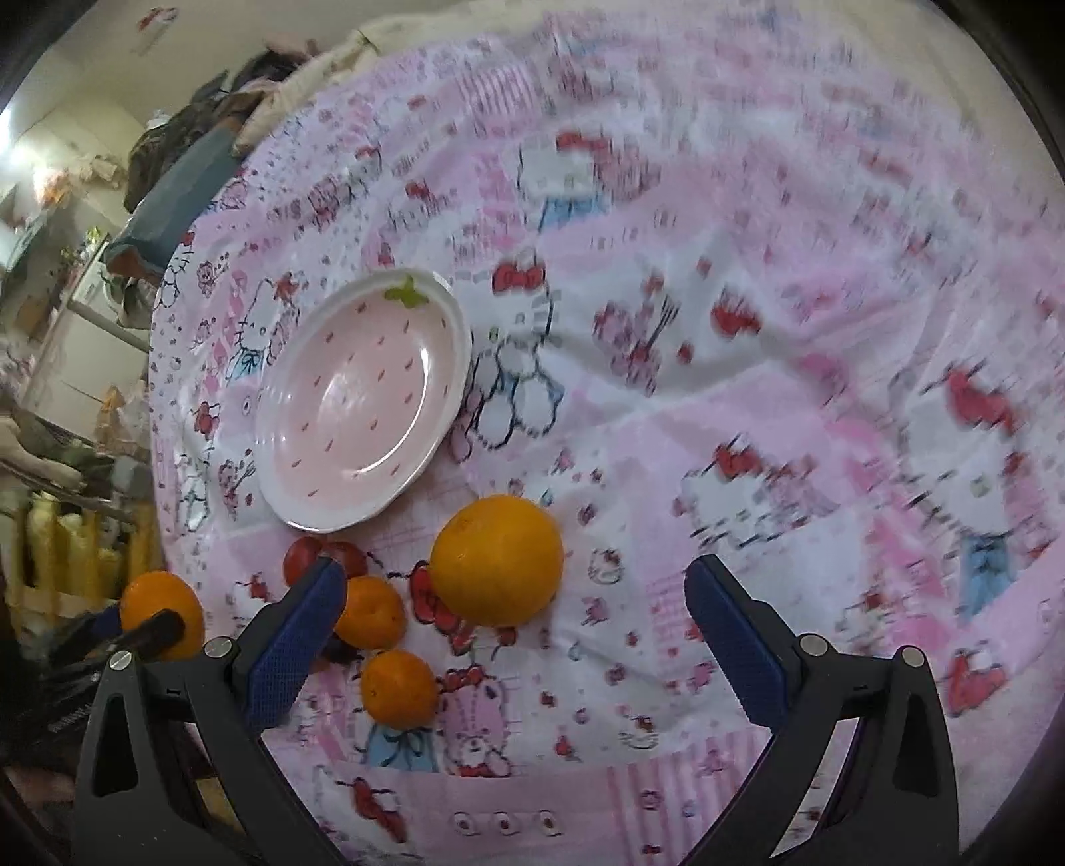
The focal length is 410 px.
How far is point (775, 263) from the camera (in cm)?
18.4
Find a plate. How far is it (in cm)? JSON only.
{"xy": [363, 407], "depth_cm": 27.9}
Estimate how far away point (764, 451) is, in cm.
16.8
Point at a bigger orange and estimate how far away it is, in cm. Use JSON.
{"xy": [496, 560], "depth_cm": 16.3}
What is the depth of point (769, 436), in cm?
17.0
